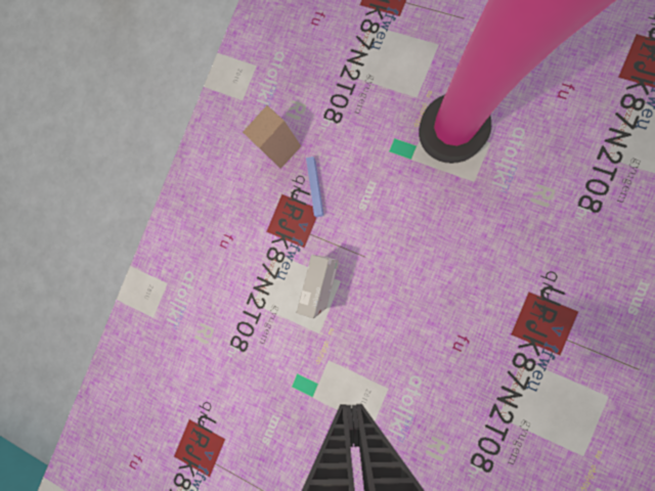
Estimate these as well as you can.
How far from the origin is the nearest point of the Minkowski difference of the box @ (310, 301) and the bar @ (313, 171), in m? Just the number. 0.057
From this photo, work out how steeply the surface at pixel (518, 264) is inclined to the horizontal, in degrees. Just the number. 0
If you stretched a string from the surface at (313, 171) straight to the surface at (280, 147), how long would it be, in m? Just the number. 0.054
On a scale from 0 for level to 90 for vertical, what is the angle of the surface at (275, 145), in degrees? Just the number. 90
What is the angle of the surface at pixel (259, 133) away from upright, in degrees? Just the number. 90
